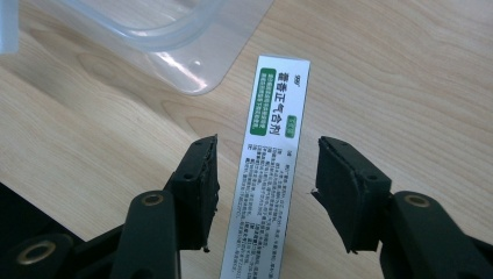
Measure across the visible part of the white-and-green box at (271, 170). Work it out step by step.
Real span ~ 2.6 cm
Edges: (239, 165), (293, 174)
Span in the image = sqrt((293 - 239)**2 + (174 - 165)**2) = 55 px
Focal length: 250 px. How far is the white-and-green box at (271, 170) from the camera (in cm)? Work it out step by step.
Distance from the camera = focal length * real span / span in the image = 250 * 2.6 / 55 = 11.8 cm
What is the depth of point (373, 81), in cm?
22.6
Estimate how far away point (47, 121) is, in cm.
23.0
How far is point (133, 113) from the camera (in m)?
0.228
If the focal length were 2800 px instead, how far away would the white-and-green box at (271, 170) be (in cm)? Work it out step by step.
Distance from the camera = focal length * real span / span in the image = 2800 * 2.6 / 55 = 132.4 cm
